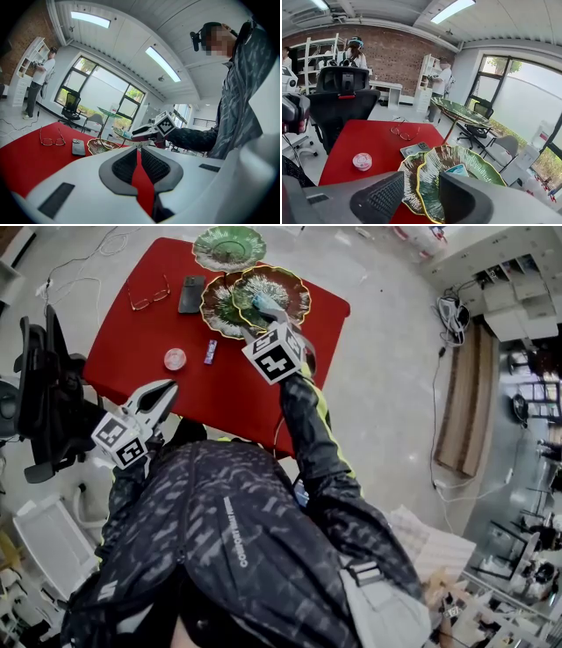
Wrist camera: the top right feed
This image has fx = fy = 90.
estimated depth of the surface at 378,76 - 3.0 m
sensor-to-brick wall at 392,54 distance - 2.8 m
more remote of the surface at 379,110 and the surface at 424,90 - The surface at 424,90
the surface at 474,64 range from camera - 2.7 m
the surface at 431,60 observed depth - 3.1 m
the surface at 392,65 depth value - 3.0 m
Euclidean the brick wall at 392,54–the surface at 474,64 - 2.7 m
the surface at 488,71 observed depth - 2.6 m
